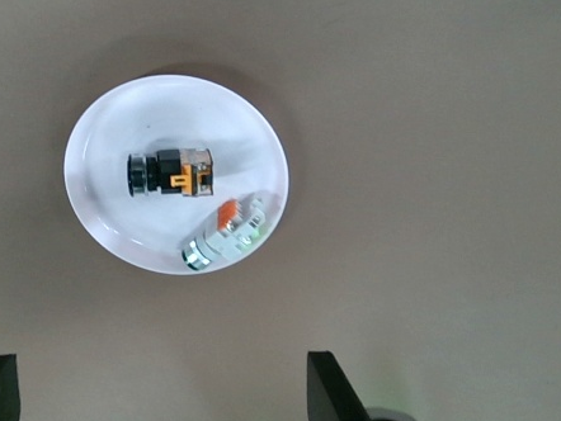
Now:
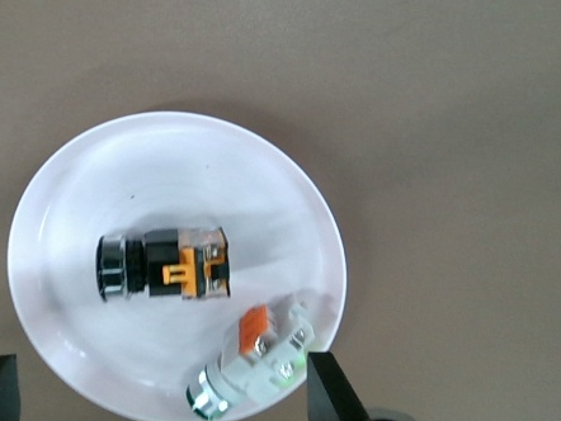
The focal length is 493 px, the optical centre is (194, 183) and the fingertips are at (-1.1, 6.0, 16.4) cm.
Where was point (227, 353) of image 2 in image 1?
[209, 229]
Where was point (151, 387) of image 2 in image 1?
[158, 250]
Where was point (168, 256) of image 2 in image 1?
[174, 169]
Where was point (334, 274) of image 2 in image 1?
[281, 181]
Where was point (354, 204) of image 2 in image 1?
[296, 137]
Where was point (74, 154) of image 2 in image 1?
[109, 99]
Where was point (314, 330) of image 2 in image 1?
[265, 216]
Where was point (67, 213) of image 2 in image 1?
[104, 136]
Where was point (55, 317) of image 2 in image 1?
[94, 204]
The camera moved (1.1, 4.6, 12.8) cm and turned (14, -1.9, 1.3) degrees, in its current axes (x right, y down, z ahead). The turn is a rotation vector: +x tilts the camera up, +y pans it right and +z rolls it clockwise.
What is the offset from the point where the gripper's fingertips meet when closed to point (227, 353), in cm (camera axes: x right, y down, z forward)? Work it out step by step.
Match in image 1: (209, 229)
Lens distortion: small
With the camera's turn undone = (209, 229) rotated by (-14, 1.9, -1.3) degrees = (229, 356)
Disparity in y = 356 - 353 = 3 px, too small to triangulate
Depth: about 27.1 cm
Right of the camera = (x - centre x) * depth / focal length = (227 - 194) * 27.1 / 493 = 1.8 cm
Down from the camera = (y - centre y) * depth / focal length = (353 - 183) * 27.1 / 493 = 9.3 cm
From the fingertips = (right, down, depth) - fingertips = (1.8, 9.3, 27.1) - (-1.1, 6.0, 16.4) = (2.9, 3.3, 10.7) cm
Between the fingers? no
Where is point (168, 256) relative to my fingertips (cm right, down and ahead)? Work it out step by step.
Match in image 1: (174, 169)
Lens distortion: small
With the camera's turn undone = (174, 169) rotated by (-14, 1.9, -1.3) degrees = (191, 291)
Disparity in y = 291 - 256 = 35 px
Pixels from centre = 291 - 183 = 108 px
Depth = (focal length * move down - pixels from centre * move ahead) / disparity = (493 * 4.6 - 108 * 12.8) / 35 = (2267.8 - 1382.4) / 35 = 885.4 / 35 = 25.3 cm
Right of the camera = (x - centre x) * depth / focal length = (168 - 194) * 25.3 / 493 = -1.3 cm
Down from the camera = (y - centre y) * depth / focal length = (256 - 183) * 25.3 / 493 = 3.7 cm
From the fingertips = (right, down, depth) - fingertips = (-1.3, 3.7, 25.3) - (-1.1, 6.0, 16.4) = (-0.2, -2.3, 8.9) cm
Between the fingers? no
